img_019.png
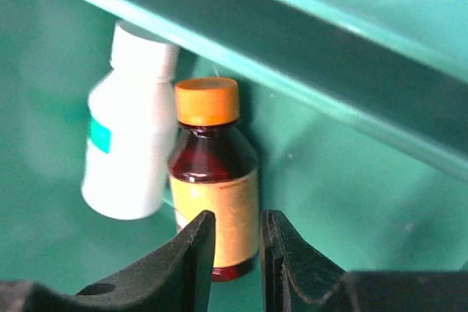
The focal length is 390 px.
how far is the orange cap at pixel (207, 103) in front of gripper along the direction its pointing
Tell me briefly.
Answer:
Looks like 0.046m.
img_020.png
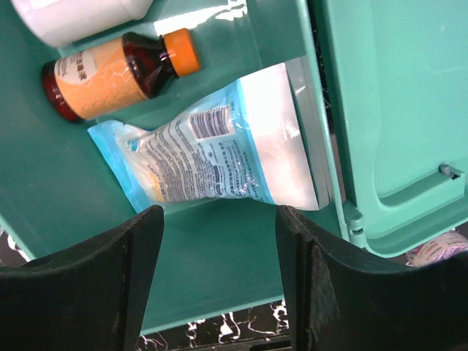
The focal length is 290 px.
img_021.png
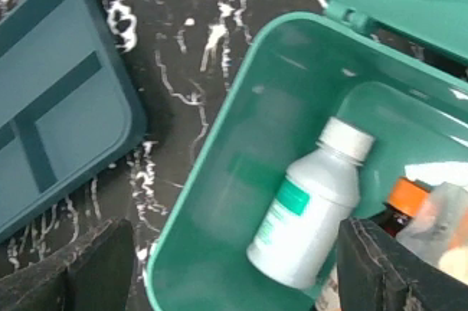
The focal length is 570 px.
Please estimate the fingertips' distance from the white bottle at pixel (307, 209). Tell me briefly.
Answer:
My estimate: 0.174m.
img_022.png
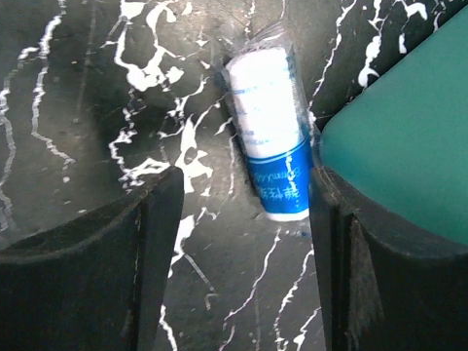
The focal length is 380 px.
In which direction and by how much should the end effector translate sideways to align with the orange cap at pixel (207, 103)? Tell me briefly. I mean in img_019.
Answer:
Close to 0.013m left.
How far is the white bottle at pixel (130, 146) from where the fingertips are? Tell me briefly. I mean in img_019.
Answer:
About 0.074m from the white bottle at pixel (130, 146).
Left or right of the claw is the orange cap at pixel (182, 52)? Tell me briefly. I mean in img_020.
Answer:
Should be left.
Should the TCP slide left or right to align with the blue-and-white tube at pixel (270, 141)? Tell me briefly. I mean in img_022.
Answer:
Right.
